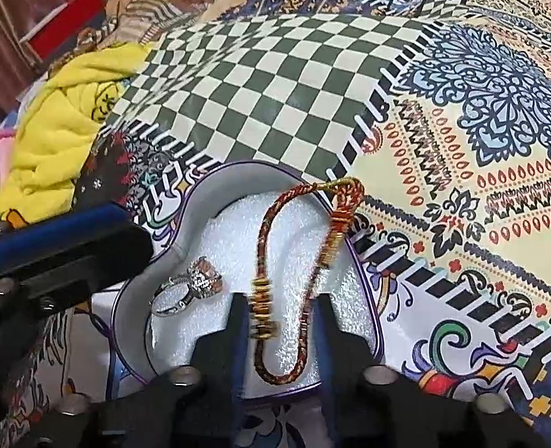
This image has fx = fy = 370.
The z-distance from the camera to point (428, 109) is 155 millimeters.
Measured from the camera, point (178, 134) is 211 millimeters away.
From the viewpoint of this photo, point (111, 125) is 292 millimeters away.
